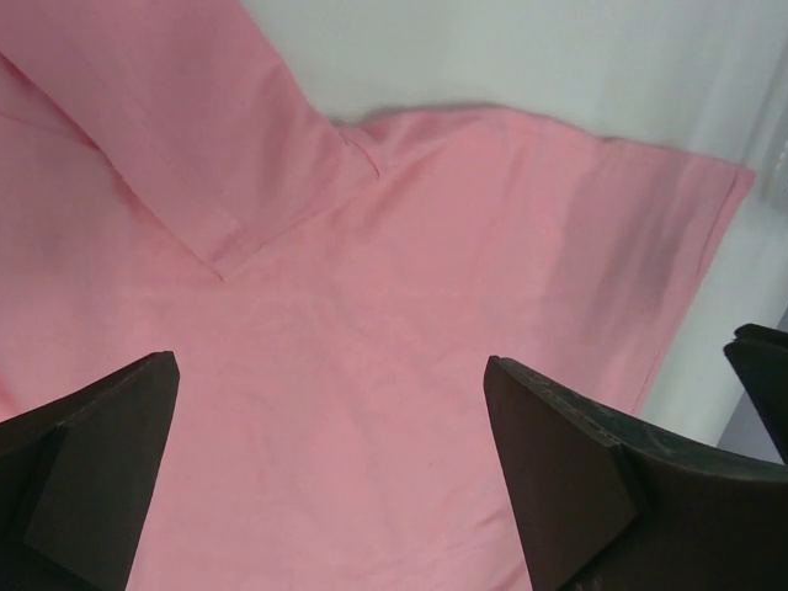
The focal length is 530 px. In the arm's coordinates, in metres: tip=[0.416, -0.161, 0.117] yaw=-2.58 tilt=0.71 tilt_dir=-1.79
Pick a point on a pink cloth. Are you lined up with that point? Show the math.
Pink cloth: at (101, 203)
Going straight down, the gripper lands at: (211, 264)
Gap right in the image ≈ -0.038 m
Gap up in the image ≈ 0.031 m
Image right, in the arm's axes = (cos(yaw), sin(yaw)) = (cos(-2.58), sin(-2.58)) = (-0.846, -0.533)
Image up, in the arm's axes = (-sin(yaw), cos(yaw)) = (0.533, -0.846)
Move = gap right × image right + gap up × image up = -0.038 × (-0.846, -0.533) + 0.031 × (0.533, -0.846) = (0.049, -0.006) m
New position = tip + move = (0.416, -0.161) + (0.049, -0.006) = (0.465, -0.167) m
Distance to move = √(0.049² + (-0.006)²) = 0.049 m
Lined up (within 0.02 m)? 0.049 ≥ 0.02, so no
